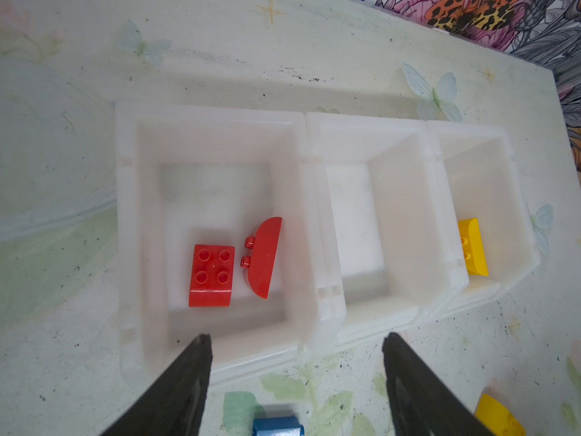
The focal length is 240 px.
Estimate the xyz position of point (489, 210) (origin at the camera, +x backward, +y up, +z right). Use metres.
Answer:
(-0.281, 0.009, 0.237)

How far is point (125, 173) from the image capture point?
14.3 cm

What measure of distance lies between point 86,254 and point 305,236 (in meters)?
0.17

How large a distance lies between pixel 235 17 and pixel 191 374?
12.37 inches

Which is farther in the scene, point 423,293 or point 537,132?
point 537,132

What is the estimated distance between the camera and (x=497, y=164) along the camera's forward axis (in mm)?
265

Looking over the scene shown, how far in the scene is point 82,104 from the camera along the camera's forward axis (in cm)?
20.9

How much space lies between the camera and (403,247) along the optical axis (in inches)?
9.52

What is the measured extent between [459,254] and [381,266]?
0.08m

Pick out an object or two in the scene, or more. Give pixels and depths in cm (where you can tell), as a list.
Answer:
- end bin [207,113]
- containers [366,120]: 19.8 cm

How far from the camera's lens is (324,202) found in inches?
6.91

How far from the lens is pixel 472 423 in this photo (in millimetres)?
58

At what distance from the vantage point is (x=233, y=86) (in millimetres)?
252

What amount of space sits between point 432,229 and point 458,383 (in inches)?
7.63

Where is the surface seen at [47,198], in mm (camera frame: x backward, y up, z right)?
(-192, 14, -184)

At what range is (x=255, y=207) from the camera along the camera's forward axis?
0.23 m

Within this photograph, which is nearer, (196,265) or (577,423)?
(196,265)

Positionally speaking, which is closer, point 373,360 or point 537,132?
point 373,360
